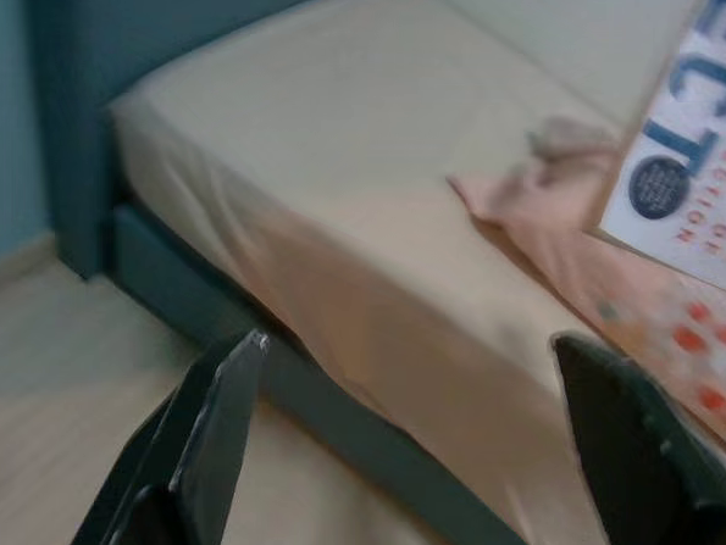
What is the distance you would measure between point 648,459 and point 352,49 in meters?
0.962

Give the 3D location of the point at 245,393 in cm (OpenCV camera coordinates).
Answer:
(-2.3, 2.4, 10.0)

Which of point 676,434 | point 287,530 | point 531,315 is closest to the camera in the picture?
point 676,434

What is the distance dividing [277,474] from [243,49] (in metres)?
0.709

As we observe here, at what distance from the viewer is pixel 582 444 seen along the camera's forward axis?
0.097 metres

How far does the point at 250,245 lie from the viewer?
24.75 inches

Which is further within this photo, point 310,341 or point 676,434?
point 310,341

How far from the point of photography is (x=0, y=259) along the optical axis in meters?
0.851

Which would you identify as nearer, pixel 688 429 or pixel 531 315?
pixel 688 429

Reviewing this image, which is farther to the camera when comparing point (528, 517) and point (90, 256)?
point (90, 256)

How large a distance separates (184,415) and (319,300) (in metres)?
0.549

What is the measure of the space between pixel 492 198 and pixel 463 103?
1.132 ft

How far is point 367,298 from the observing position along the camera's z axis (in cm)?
59.0

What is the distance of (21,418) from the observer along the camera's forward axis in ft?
2.556

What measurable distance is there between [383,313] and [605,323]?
280 millimetres

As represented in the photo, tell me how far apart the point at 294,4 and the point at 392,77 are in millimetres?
242

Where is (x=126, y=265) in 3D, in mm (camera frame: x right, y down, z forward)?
(-389, -12, 819)

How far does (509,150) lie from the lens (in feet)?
2.854

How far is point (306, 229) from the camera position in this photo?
0.589m

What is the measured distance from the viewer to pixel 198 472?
0.072 m

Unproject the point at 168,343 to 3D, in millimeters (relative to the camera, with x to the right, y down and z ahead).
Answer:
(-350, 128, 901)

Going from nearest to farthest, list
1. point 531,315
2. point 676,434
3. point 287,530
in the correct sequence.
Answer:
1. point 676,434
2. point 531,315
3. point 287,530

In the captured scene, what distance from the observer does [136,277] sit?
0.824 meters
